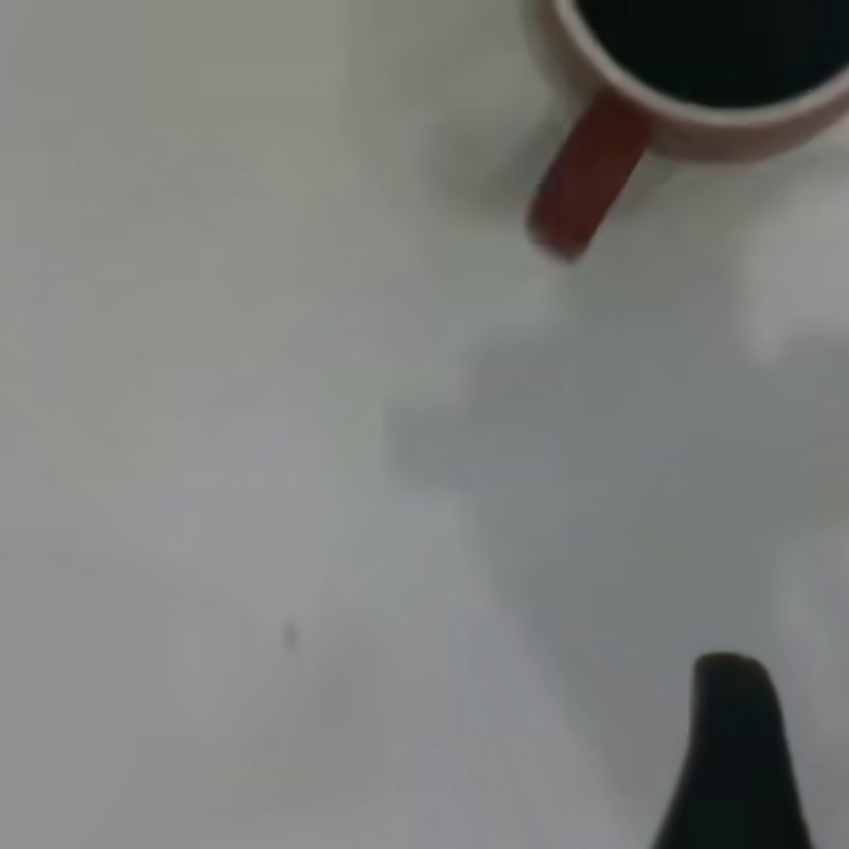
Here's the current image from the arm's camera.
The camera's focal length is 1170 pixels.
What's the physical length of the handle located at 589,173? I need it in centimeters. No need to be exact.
~4 centimetres

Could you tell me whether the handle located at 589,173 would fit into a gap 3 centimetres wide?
yes

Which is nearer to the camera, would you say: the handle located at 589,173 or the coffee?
the handle

